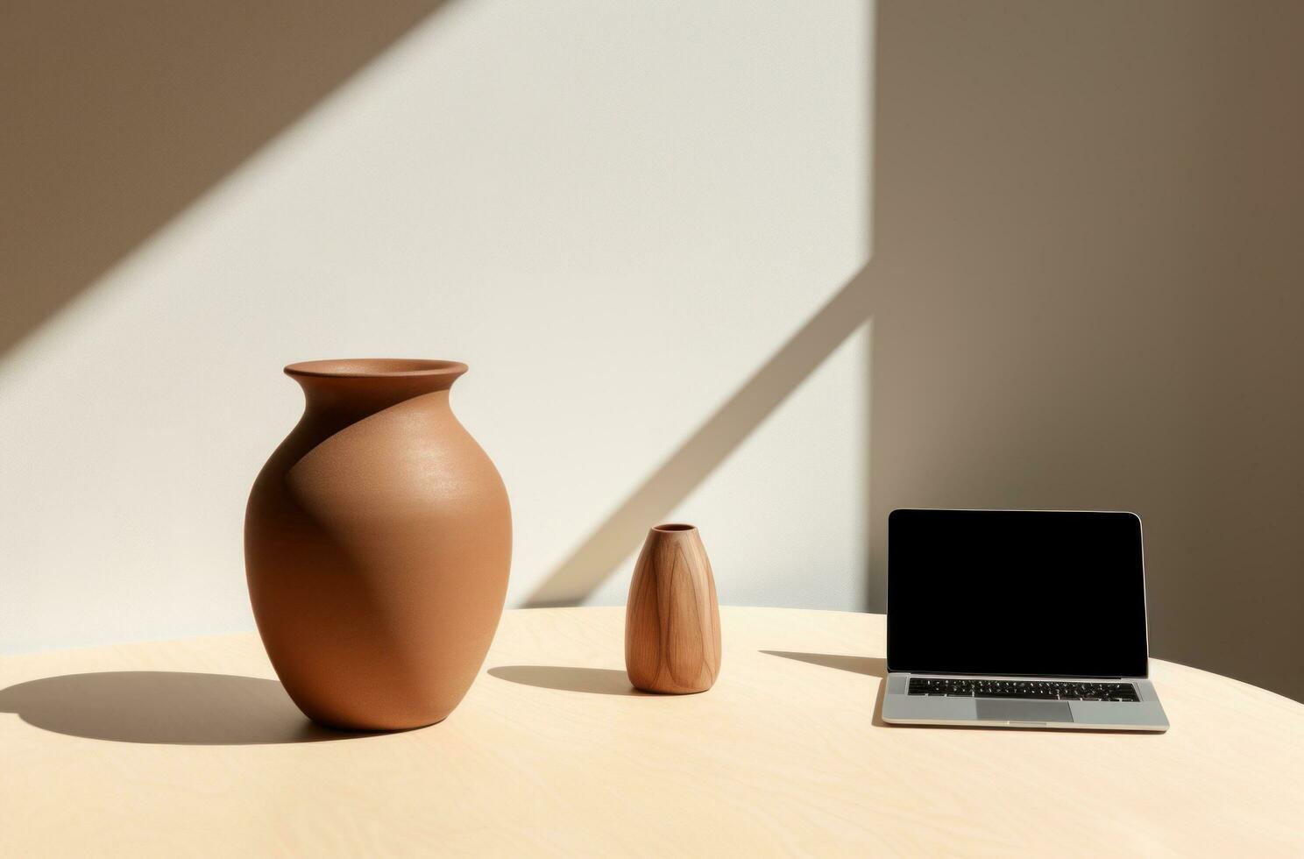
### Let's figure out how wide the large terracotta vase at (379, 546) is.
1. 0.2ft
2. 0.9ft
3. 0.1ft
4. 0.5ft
2. 0.9ft

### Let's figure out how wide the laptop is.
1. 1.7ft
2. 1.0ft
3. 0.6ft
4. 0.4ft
2. 1.0ft

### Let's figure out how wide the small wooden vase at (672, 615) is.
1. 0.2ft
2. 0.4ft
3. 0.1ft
2. 0.4ft

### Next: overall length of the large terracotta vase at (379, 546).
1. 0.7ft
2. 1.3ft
2. 1.3ft

